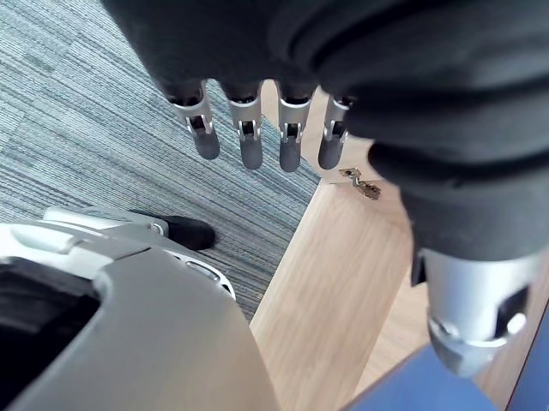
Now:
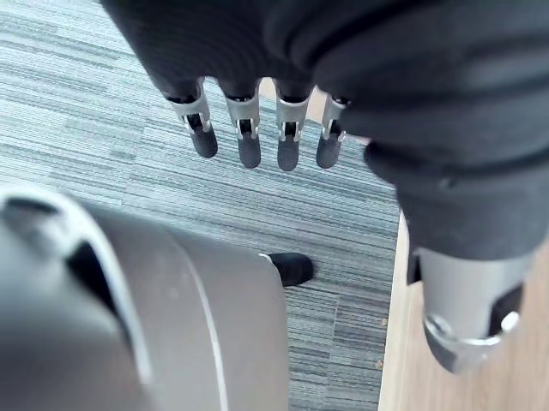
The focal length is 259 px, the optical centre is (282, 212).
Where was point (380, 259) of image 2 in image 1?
[275, 246]
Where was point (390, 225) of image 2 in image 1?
[293, 221]
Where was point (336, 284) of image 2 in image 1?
[231, 257]
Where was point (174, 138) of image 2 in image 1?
[105, 65]
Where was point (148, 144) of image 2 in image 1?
[72, 60]
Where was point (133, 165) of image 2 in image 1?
[47, 78]
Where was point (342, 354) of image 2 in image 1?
hidden
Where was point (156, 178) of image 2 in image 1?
[72, 102]
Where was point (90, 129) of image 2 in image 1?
[7, 20]
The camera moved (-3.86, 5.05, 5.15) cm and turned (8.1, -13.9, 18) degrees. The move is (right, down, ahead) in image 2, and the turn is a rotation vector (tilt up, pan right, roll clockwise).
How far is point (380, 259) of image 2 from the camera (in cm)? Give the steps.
Match in image 1: (275, 246)
Lens distortion: small
With the camera's turn undone = (275, 246) rotated by (-8.1, 13.9, -18) degrees = (356, 276)
Shift in x = 356 - 380 = -24 px
Pixels from centre = 356 - 282 = 74 px
Depth = (focal length × move right - pixels from centre × move ahead) / shift = (259 × (-3.86) - 74 × 5.15) / (-24) = (-999.74 - 381.1) / (-24) = -1380.84 / (-24) = 57.5 cm
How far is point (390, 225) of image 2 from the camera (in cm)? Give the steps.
Match in image 1: (293, 221)
Lens distortion: small
With the camera's turn undone = (293, 221) rotated by (-8.1, 13.9, -18) degrees = (366, 245)
Shift in x = 366 - 390 = -24 px
Pixels from centre = 366 - 282 = 84 px
Depth = (focal length × move right - pixels from centre × move ahead) / shift = (259 × (-3.86) - 84 × 5.15) / (-24) = (-999.74 - 432.6) / (-24) = -1432.34 / (-24) = 59.7 cm
